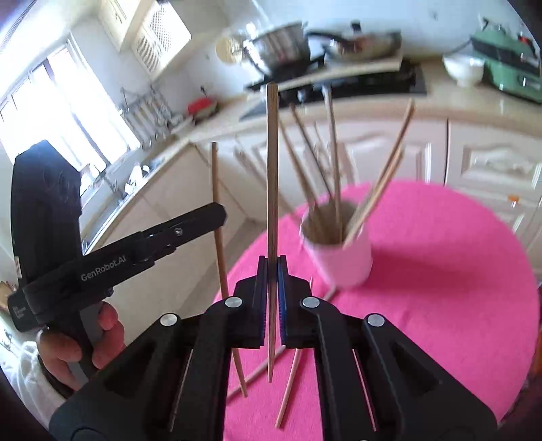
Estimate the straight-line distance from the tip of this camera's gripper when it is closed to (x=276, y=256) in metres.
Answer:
0.013

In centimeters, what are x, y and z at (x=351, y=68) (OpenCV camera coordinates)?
(25.0, -44.3, 51.7)

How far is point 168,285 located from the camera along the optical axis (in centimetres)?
113.4

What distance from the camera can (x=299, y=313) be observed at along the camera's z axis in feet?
0.244

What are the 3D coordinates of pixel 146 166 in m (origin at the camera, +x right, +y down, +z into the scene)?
(-0.820, -0.274, 1.158)

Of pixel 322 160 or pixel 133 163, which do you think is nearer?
pixel 322 160

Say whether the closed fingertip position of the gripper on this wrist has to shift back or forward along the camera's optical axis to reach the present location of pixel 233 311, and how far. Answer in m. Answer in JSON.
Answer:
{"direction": "back", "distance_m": 0.057}

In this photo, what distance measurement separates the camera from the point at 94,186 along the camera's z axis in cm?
111.3

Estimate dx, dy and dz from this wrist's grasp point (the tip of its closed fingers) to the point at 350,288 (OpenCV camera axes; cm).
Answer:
(11.0, 7.7, 13.9)

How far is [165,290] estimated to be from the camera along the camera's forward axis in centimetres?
111.5

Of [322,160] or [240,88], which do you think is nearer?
[322,160]

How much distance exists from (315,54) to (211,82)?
95.9 centimetres

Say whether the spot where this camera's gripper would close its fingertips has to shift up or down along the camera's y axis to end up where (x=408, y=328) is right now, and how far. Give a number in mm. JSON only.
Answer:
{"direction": "down", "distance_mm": 113}

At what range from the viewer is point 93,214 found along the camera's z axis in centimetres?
111.7

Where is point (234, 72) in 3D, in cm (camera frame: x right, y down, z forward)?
(-27.2, -97.5, 125.1)

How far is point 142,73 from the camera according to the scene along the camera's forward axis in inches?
46.69

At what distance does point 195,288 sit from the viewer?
128.2 cm

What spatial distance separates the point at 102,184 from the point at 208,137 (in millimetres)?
942

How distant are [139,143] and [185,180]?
0.675m

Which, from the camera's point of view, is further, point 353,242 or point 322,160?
point 322,160

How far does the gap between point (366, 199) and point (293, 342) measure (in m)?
0.177

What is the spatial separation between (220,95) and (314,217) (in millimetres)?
1626

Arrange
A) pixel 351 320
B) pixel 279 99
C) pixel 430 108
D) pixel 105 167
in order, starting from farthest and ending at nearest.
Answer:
pixel 105 167 → pixel 279 99 → pixel 430 108 → pixel 351 320

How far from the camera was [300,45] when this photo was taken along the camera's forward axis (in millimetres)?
651

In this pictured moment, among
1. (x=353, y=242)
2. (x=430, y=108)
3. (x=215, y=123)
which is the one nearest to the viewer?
(x=353, y=242)

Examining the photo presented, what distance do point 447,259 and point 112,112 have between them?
1928mm

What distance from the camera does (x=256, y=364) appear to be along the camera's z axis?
0.239m
